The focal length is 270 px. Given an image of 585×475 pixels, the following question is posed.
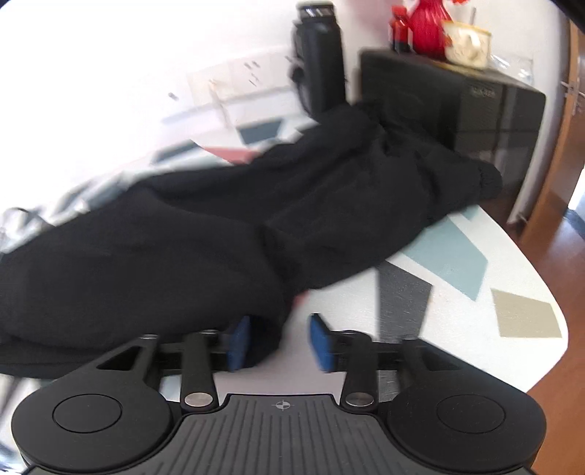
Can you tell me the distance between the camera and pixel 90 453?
33 millimetres

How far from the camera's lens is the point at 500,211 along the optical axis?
482mm

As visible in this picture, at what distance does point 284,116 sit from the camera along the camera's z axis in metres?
0.549

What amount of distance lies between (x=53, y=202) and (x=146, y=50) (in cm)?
42.4

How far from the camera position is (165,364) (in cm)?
7.8

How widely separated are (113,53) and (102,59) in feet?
0.092

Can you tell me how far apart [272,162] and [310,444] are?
331 mm

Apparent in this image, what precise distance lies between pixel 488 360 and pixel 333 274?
152mm

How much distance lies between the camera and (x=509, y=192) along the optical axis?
0.444 meters

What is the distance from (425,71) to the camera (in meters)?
0.302

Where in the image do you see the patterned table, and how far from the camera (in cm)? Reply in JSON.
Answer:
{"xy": [475, 292], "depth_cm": 19.7}

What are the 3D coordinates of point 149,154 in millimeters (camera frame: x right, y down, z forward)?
(-291, -226, 540)

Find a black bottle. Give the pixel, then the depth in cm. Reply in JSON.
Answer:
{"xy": [322, 61], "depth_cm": 41.0}

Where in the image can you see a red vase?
(426, 22)

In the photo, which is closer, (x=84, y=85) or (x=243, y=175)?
(x=243, y=175)

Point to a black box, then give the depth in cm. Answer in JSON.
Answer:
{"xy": [456, 106], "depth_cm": 27.9}

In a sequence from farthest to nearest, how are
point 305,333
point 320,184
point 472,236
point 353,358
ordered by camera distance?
point 320,184, point 472,236, point 305,333, point 353,358

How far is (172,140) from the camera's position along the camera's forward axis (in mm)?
540

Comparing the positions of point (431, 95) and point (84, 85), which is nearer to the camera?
point (431, 95)

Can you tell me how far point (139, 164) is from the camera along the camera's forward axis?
510 mm

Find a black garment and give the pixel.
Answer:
(227, 234)

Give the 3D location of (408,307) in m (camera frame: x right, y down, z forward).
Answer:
(0.104, 0.043, 0.202)
